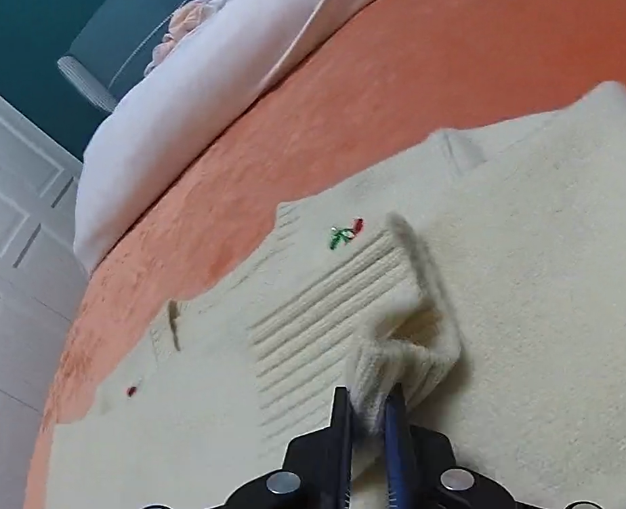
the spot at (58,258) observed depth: 150.6 centimetres
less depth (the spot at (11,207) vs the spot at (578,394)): The spot at (578,394)
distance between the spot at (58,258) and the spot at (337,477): 176.8 centimetres
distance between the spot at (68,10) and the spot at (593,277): 195.3 centimetres
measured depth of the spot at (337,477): 8.2 centimetres
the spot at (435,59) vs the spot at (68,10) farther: The spot at (68,10)
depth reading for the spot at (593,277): 11.7 centimetres
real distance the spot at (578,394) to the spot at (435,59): 30.7 centimetres
